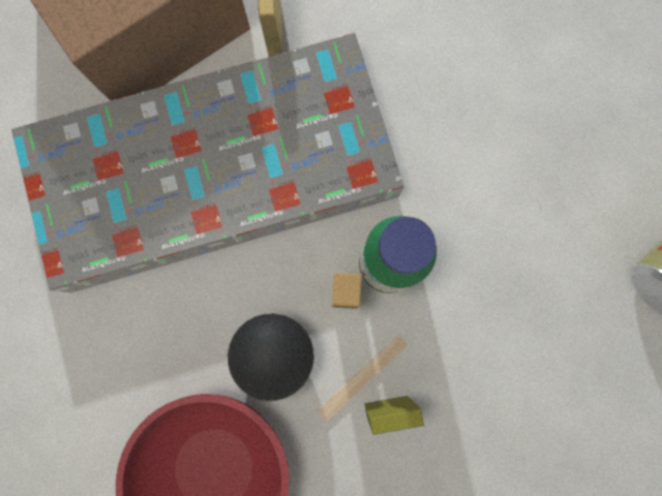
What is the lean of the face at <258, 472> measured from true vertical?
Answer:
58 degrees.
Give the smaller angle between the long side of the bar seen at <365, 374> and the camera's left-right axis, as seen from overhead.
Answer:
42 degrees.
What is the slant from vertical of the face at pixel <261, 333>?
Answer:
54 degrees.
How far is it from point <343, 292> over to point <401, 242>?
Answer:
2 inches.
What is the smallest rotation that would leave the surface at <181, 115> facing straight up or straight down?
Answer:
0 degrees.
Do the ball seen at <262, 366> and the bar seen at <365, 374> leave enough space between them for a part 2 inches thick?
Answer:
No.
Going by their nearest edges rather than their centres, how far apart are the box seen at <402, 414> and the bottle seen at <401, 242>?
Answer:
3 inches.
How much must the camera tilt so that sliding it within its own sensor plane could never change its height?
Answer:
7 degrees.
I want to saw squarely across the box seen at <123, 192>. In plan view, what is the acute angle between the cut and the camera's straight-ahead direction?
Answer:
16 degrees.
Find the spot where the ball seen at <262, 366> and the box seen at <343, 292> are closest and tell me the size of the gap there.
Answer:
1 inch.
